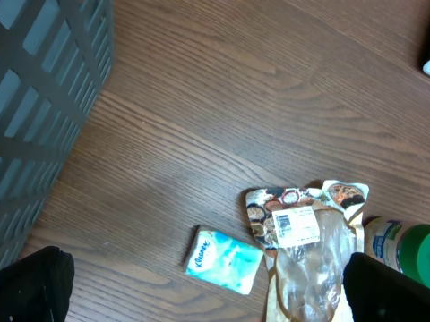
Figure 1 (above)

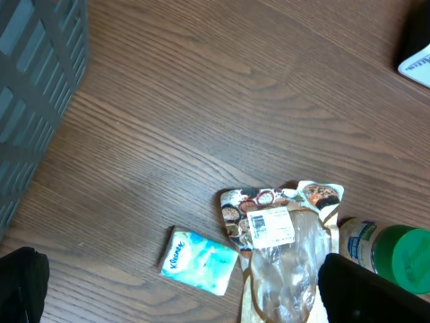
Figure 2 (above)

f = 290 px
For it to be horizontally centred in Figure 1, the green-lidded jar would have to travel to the left.
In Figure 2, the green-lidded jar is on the right.
